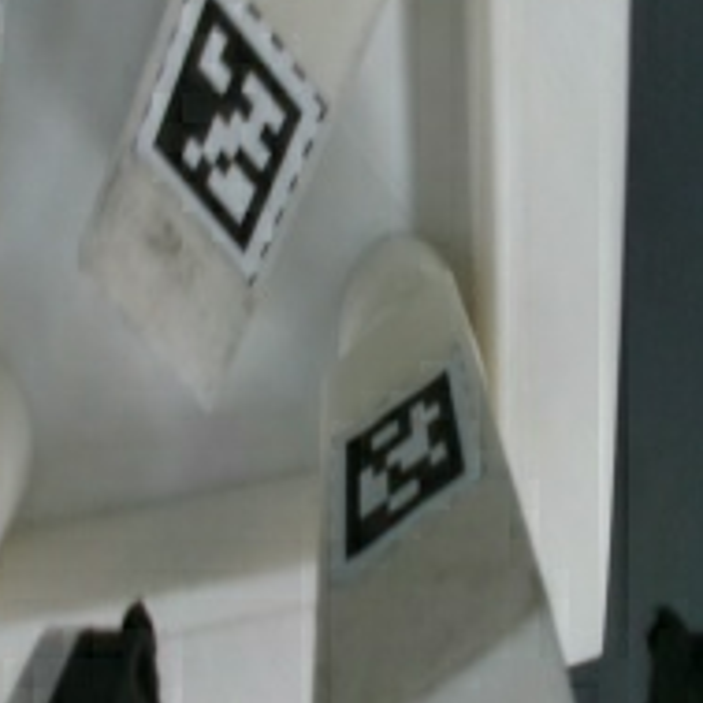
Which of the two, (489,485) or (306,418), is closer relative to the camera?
(489,485)

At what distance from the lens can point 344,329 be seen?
0.489 ft

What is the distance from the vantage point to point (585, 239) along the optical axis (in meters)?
0.125

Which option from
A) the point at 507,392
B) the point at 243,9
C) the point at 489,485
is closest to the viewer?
the point at 489,485

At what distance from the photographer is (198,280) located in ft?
0.393

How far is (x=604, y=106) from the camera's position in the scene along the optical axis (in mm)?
119

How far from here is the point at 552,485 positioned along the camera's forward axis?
0.139 meters

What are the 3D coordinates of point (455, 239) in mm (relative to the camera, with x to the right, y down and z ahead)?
(27, -16, 152)

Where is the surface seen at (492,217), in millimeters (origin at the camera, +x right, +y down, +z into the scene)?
(30, -16, 125)

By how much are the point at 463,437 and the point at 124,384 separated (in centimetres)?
10.0

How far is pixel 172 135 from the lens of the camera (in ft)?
0.374

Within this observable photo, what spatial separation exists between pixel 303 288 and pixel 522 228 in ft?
0.187

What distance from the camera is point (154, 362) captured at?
0.156 meters

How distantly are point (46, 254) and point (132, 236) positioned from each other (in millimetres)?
45

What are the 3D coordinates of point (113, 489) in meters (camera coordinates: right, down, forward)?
(-0.065, 0.021, 0.164)

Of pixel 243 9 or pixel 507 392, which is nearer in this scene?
pixel 243 9

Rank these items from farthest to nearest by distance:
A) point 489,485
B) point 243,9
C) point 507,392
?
point 507,392 > point 243,9 > point 489,485

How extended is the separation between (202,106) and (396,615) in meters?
0.067

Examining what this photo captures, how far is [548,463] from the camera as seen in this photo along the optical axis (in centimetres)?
13.7

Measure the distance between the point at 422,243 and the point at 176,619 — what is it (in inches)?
3.16

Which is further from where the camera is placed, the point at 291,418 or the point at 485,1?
the point at 291,418

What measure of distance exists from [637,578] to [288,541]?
0.111 m

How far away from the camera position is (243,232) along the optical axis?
0.119 m
